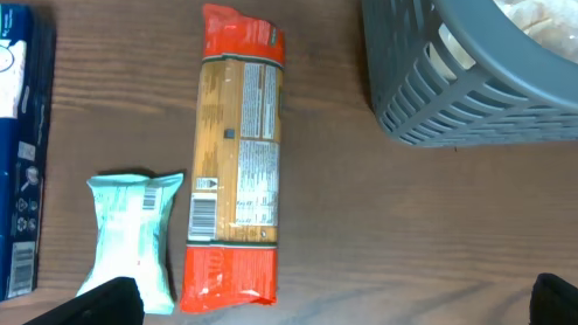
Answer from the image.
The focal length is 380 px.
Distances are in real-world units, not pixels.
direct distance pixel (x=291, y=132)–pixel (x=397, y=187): 127 millimetres
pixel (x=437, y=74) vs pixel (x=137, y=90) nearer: pixel (x=437, y=74)
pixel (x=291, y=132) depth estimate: 404 millimetres
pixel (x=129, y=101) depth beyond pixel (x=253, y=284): 57 millimetres
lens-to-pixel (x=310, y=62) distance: 419 millimetres
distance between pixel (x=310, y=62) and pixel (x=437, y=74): 231 millimetres
